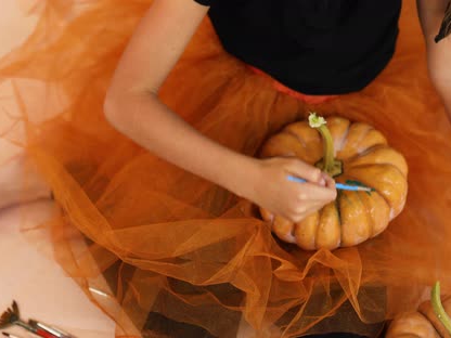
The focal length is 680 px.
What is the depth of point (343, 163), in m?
0.911
